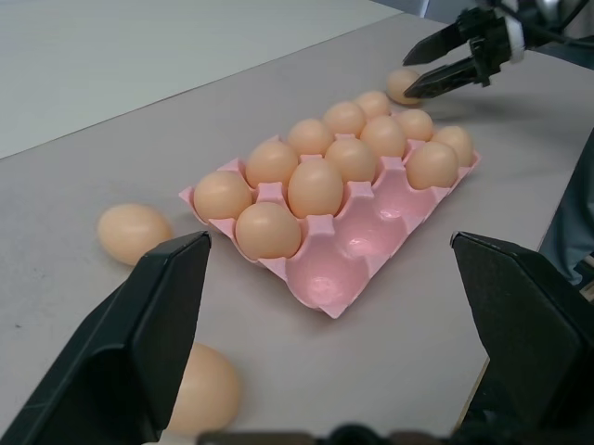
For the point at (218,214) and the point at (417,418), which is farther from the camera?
The point at (218,214)

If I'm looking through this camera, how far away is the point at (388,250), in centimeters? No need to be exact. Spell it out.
Twenty-four centimetres

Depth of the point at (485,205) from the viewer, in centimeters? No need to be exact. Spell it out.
Thirty centimetres

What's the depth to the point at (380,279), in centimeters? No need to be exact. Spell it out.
Twenty-three centimetres

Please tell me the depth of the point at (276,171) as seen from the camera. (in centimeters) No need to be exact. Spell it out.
Twenty-five centimetres

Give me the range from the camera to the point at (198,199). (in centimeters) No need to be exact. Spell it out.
Twenty-three centimetres

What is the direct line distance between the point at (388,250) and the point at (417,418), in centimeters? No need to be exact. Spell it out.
Ten centimetres

